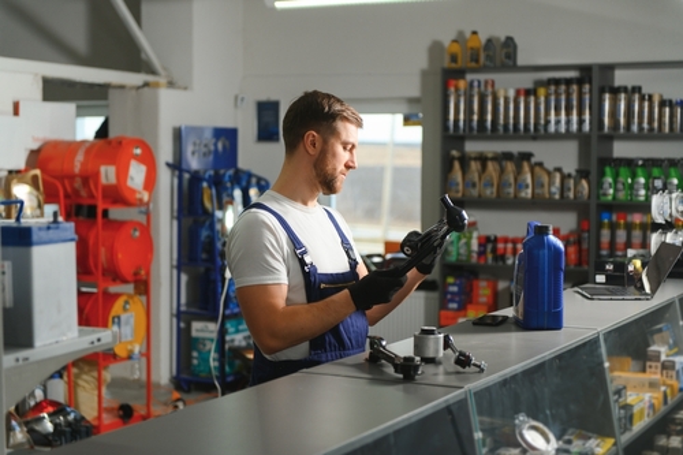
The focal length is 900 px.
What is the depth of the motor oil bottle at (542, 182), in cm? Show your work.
Edge pixels: (540, 161), (541, 199)
Real size ≈ 28.8 cm
Size in pixels = √((541 − 540)² + (199 − 161)²) = 38 px
Distance from the camera = focal length × real size / size in pixels = 900 × 28.8 / 38 = 682.1 cm
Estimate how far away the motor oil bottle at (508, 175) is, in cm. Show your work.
Edge pixels: (508, 151), (507, 198)
Real size ≈ 36.5 cm
Size in pixels = √((508 − 507)² + (198 − 151)²) = 47 px
Distance from the camera = focal length × real size / size in pixels = 900 × 36.5 / 47 = 698.9 cm
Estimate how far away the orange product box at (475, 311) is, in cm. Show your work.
Edge pixels: (465, 311), (488, 311)
Real size ≈ 17.9 cm
Size in pixels = 488 − 465 = 23 px
Distance from the camera = focal length × real size / size in pixels = 900 × 17.9 / 23 = 700.4 cm
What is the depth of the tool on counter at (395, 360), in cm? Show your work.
Edge pixels: (369, 346), (421, 372)
Real size ≈ 14.6 cm
Size in pixels = √((421 − 369)² + (372 − 346)²) = 58 px
Distance from the camera = focal length × real size / size in pixels = 900 × 14.6 / 58 = 226.6 cm
